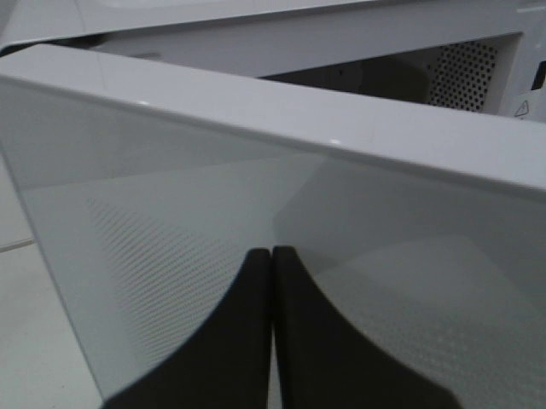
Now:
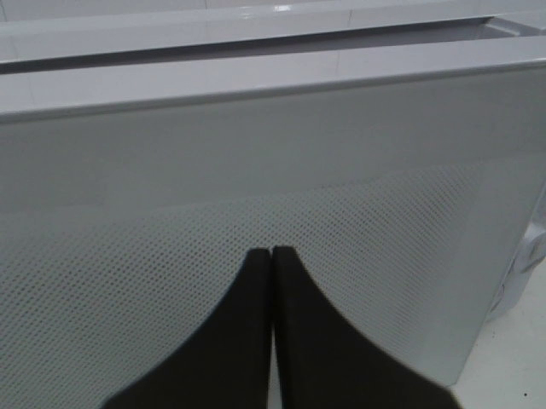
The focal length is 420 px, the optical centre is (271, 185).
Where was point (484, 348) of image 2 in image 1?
out of view
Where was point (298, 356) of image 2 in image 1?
on the gripper
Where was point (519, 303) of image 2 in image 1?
out of view
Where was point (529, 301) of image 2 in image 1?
out of view
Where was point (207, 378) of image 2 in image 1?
on the gripper
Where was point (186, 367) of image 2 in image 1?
on the gripper
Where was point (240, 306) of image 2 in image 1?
on the gripper
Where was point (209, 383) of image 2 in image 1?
on the gripper
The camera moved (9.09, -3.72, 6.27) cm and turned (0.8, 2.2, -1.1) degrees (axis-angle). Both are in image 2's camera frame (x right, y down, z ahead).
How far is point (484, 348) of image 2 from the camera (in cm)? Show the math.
Same point in image 1: out of view, so can't triangulate
Depth: about 34.4 cm
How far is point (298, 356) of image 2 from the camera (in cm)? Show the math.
Same point in image 1: it moves with the camera, so can't triangulate
Depth: about 6.9 cm
